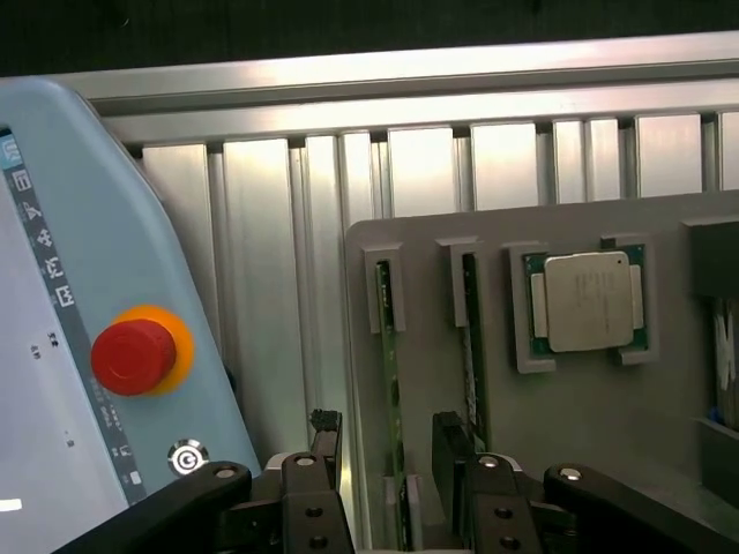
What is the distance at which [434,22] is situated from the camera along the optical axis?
3.425ft

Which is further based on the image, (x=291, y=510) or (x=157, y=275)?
(x=157, y=275)

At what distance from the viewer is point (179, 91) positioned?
0.710ft

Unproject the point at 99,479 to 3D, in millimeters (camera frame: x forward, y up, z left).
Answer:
(198, -87, 118)

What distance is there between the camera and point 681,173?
0.217 meters

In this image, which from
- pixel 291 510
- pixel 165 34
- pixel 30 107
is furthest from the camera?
pixel 165 34

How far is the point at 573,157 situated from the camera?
219mm

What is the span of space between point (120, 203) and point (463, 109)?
0.525ft

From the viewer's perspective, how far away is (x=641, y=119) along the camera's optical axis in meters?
0.217

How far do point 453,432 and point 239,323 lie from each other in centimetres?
12.9

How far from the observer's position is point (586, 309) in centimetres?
20.0

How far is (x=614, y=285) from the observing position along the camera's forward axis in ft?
0.655

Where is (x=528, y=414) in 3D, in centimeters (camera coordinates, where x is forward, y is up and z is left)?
(21.6, -6.3, -7.6)

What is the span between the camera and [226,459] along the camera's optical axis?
194 millimetres

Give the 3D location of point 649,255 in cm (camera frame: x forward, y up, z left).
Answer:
(20.1, 1.2, -12.6)

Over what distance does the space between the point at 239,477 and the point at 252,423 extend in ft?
0.434

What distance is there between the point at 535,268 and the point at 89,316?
19.3 centimetres

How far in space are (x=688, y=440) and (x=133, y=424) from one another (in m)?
0.257

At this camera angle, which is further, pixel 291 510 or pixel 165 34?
pixel 165 34

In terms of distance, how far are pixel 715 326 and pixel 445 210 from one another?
0.136m

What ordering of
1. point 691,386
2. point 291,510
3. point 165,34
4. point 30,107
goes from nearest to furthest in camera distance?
point 291,510, point 30,107, point 691,386, point 165,34

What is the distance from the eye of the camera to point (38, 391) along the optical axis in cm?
19.5

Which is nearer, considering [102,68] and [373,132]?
[373,132]
